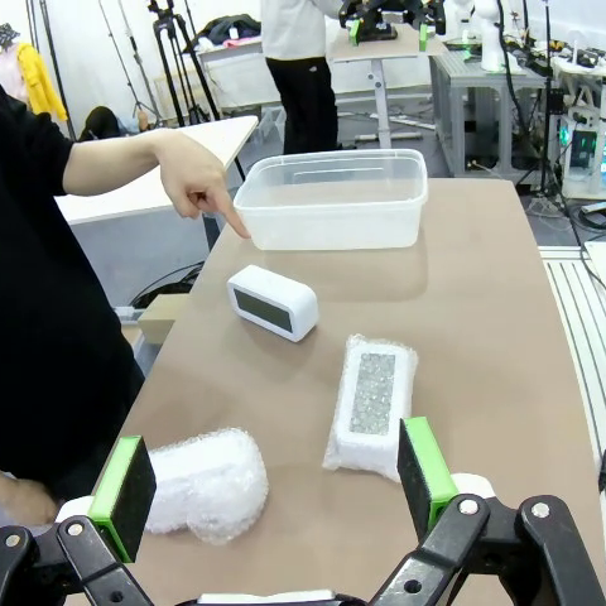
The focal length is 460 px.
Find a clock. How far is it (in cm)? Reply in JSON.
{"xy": [279, 303], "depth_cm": 60.8}
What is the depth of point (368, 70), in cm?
354.3
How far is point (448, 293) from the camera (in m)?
0.655
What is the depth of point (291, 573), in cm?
40.8
